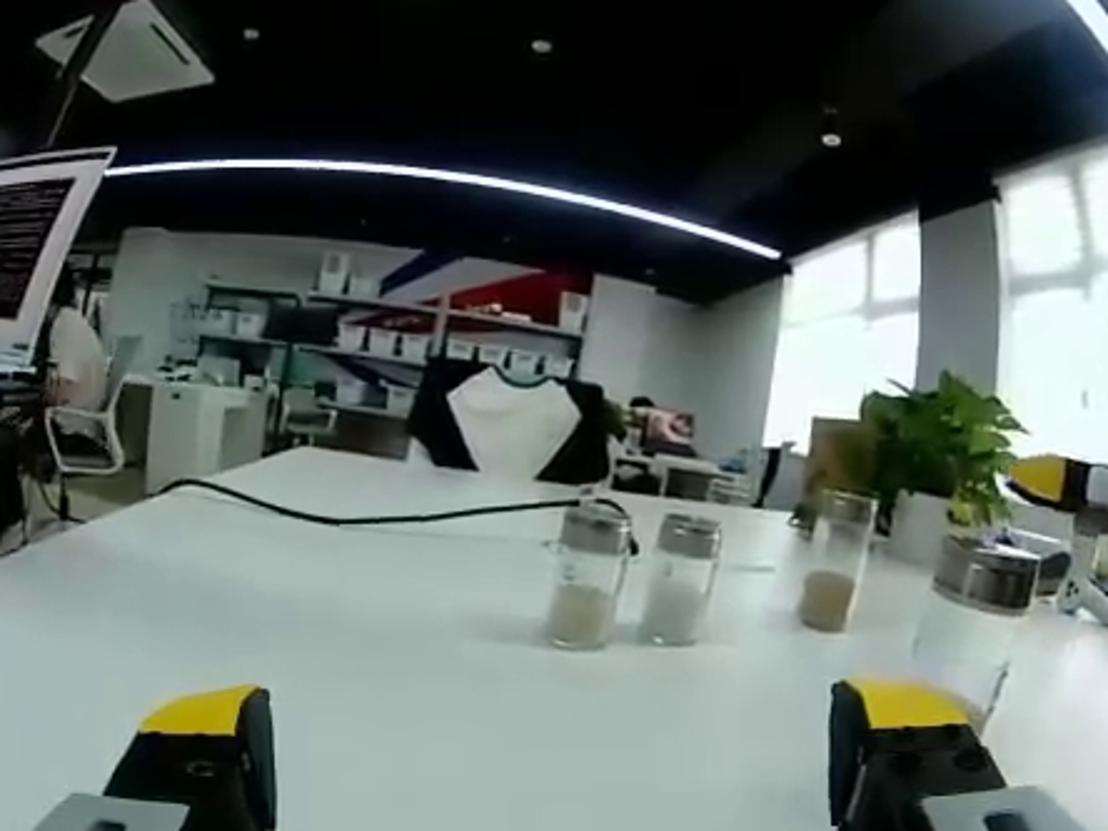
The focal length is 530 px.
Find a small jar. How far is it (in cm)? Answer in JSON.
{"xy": [592, 552], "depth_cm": 32.3}
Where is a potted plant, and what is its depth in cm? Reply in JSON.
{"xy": [942, 442], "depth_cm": 77.5}
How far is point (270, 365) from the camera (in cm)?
431.4
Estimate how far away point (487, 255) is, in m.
4.97
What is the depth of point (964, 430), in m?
0.75
